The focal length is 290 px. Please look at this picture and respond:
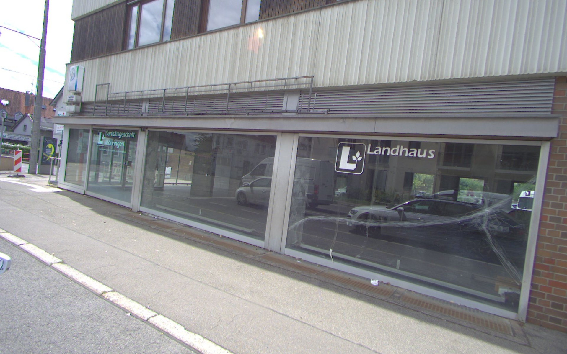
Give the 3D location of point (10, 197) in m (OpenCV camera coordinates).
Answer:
(-8.00, 0.35, 8.49)

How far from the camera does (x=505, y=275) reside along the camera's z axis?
572 cm

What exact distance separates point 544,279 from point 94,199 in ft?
36.5

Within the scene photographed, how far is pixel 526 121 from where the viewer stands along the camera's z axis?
348 cm

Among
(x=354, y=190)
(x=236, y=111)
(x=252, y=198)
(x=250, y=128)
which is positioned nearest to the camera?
(x=250, y=128)

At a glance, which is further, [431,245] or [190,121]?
[431,245]

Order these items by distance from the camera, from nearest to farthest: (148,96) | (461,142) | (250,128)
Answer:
(461,142) → (250,128) → (148,96)

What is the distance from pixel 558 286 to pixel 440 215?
10.9 metres

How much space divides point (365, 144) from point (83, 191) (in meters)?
9.73

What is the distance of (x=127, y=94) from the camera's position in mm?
8519

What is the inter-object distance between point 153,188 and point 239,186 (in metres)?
4.65

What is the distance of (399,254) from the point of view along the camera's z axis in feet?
21.3

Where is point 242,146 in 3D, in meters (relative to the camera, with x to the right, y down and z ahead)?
(-1.86, -1.61, 12.74)

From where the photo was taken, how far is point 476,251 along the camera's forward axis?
8.00 metres

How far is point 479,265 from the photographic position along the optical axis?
6370 millimetres

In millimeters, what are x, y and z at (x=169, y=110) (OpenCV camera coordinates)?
(-3001, -1871, 7620)

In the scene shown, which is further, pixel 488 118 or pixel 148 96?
pixel 148 96

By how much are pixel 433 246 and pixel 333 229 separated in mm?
2705

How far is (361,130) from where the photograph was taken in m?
4.53

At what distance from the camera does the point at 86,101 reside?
9.88 metres

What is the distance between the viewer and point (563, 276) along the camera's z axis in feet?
11.5

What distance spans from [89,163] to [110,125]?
214cm

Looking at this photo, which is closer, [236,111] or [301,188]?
[301,188]
